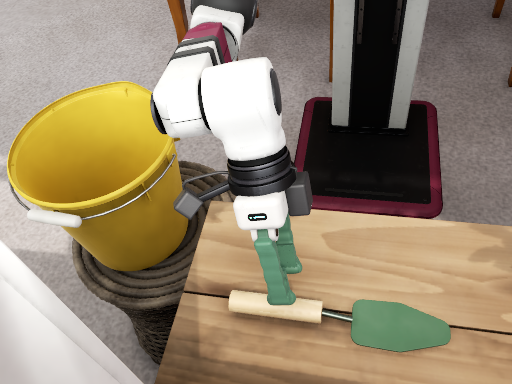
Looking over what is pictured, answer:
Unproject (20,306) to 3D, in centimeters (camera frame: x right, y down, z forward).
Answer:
(-10.9, 5.3, 21.7)

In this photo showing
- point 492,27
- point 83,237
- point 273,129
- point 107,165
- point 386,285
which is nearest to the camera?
point 273,129

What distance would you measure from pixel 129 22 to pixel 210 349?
210.4 cm

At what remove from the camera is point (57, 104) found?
2.784 ft

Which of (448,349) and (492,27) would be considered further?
(492,27)

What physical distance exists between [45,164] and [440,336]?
71.0 cm

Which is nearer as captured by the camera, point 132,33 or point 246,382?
point 246,382

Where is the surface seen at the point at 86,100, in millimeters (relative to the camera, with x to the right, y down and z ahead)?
(-314, -170, 865)

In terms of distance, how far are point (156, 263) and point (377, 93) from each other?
70.9 centimetres

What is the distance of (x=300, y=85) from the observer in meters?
1.852

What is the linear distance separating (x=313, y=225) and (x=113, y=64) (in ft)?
5.677

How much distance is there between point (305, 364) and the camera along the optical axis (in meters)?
0.526

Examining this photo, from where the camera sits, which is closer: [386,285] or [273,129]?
[273,129]

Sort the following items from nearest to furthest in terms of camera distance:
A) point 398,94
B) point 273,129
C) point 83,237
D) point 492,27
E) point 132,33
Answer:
point 273,129, point 83,237, point 398,94, point 492,27, point 132,33

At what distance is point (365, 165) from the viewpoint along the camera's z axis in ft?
4.077

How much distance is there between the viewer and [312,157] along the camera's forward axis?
1.282 m

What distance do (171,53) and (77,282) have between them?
1.140 m

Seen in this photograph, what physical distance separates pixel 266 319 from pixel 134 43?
1.911 metres

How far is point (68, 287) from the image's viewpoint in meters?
1.394

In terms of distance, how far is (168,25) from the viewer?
2.241m

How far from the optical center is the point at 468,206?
4.631 feet

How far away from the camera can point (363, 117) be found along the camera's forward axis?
4.199 feet

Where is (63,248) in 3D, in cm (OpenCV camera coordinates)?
(-61.3, 18.0, 148.6)
